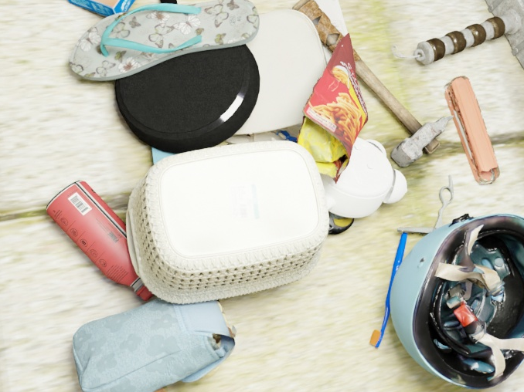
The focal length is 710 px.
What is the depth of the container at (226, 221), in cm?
86.9
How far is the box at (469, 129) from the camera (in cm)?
117.1
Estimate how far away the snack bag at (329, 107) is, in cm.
99.4
